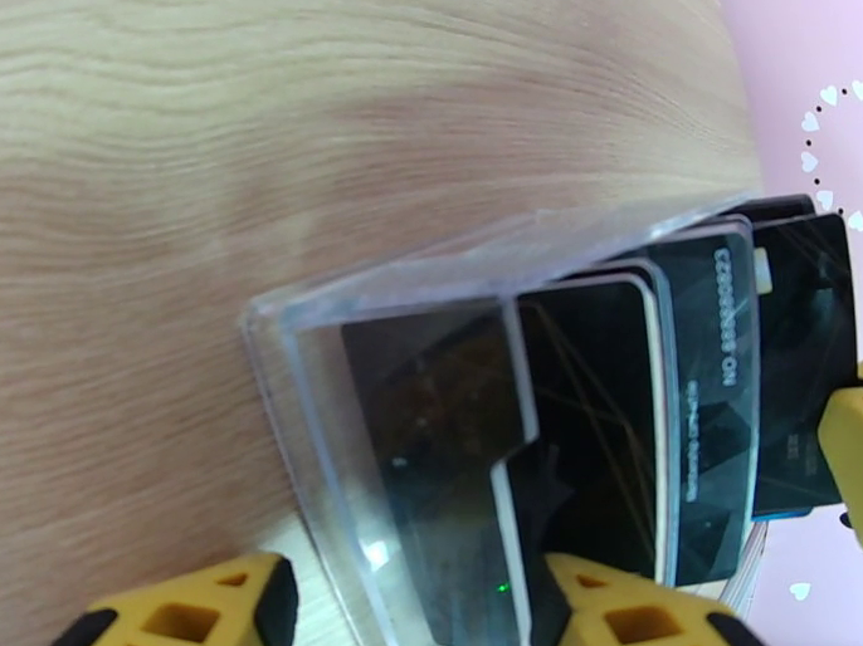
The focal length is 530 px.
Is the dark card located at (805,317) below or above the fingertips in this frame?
above
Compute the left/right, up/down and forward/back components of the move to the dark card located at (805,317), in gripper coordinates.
9.3 centimeters to the right / 4.0 centimeters up / 2.7 centimeters forward
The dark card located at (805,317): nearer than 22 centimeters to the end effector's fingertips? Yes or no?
yes
